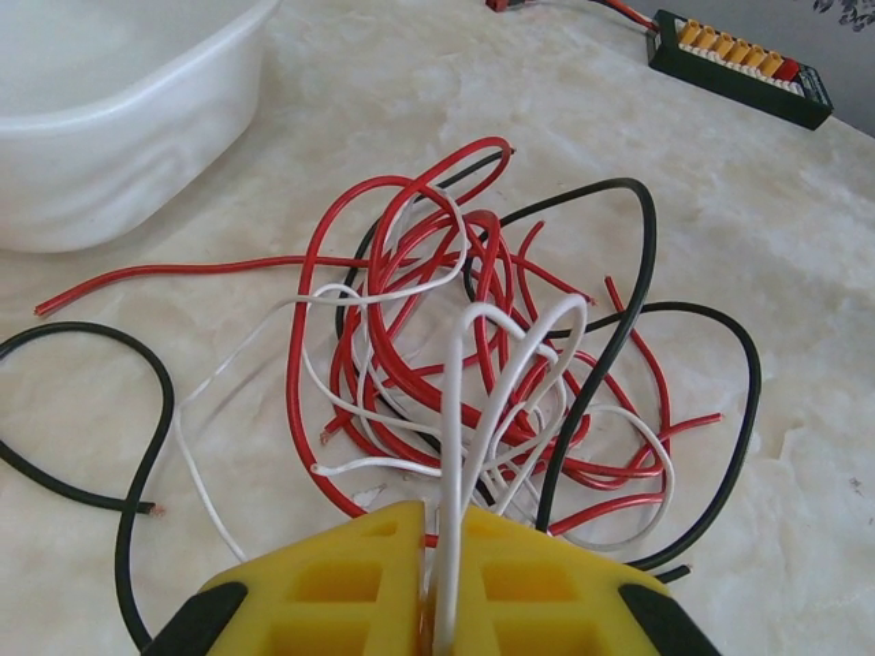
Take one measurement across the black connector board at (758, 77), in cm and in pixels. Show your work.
Actual span ≈ 14.8 cm
Opposite edges: (647, 35), (832, 106)
Span in the image = √((832 − 647)² + (106 − 35)²) = 198 px
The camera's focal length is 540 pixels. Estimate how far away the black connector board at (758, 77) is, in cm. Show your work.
Distance = focal length × actual span / span in the image = 540 × 14.8 / 198 = 40.4 cm
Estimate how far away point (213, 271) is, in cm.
20.4
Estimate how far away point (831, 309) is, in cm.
28.8
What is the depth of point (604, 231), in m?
0.278
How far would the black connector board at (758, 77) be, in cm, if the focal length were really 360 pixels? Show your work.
Distance = focal length × actual span / span in the image = 360 × 14.8 / 198 = 26.9 cm
